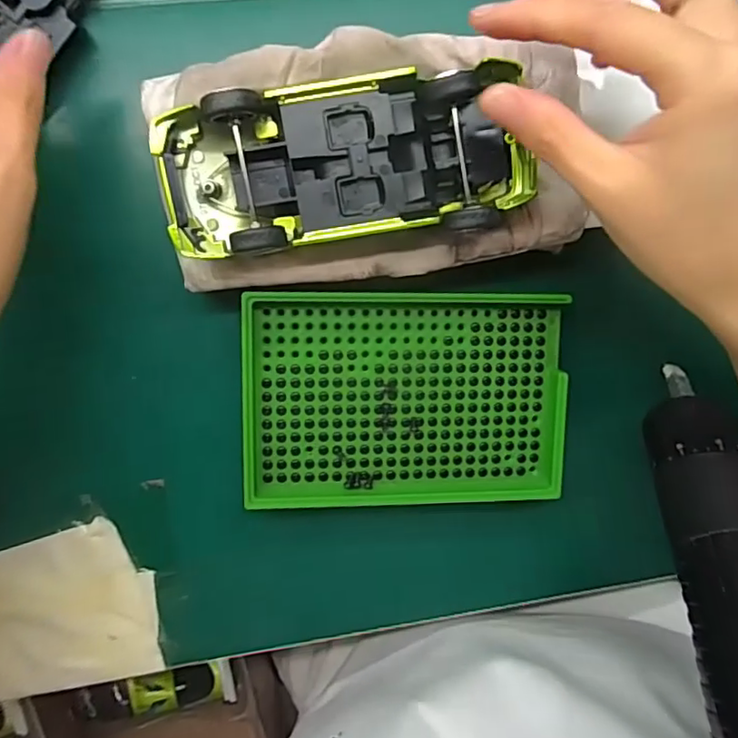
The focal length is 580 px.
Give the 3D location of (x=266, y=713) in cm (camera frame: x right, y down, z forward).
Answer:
(-7.6, 25.6, 44.5)

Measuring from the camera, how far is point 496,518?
0.29m

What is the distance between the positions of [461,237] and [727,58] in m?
0.10

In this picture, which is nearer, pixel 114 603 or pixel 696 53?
pixel 696 53

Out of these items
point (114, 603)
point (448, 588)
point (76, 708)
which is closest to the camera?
point (114, 603)

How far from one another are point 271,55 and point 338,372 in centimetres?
12.4

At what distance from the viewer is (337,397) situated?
0.25m

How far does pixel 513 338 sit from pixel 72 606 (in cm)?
22.8

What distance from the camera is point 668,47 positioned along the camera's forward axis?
0.15 meters

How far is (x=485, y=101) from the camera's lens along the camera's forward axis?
0.18m

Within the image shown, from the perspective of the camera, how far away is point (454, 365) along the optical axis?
0.25 meters

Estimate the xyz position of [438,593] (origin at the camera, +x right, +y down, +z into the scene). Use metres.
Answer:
(0.035, 0.112, 0.295)

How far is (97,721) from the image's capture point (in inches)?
18.05

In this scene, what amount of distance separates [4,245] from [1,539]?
142 millimetres

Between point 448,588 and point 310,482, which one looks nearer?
point 310,482

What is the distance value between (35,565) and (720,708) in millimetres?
262

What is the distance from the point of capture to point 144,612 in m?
0.27

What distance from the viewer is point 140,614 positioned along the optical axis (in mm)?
270

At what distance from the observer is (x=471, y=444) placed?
0.26 meters

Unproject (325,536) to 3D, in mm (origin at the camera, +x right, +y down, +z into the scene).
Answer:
(-21, 81, 286)

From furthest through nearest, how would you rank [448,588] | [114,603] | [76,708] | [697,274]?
[76,708] > [448,588] > [114,603] > [697,274]

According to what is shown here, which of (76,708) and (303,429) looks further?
(76,708)

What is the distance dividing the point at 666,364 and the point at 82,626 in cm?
28.8
